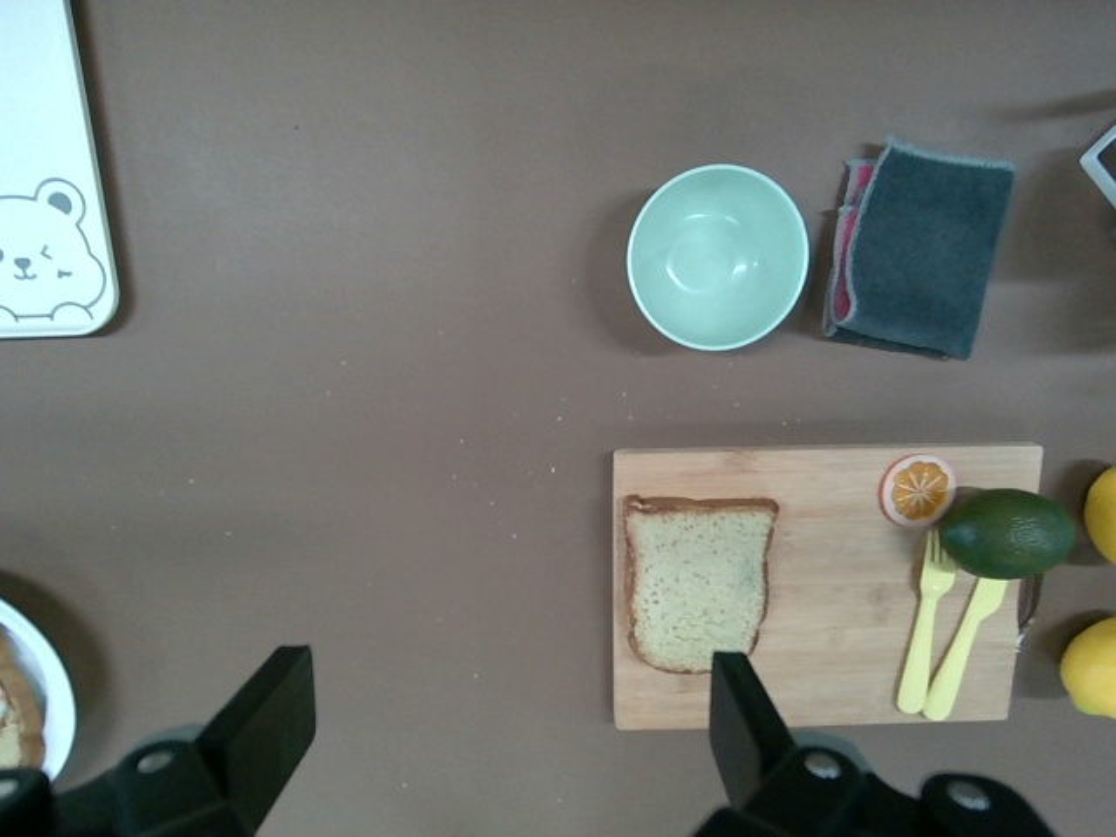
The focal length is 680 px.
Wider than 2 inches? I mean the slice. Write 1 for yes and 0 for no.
1

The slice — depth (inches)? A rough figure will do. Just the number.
20

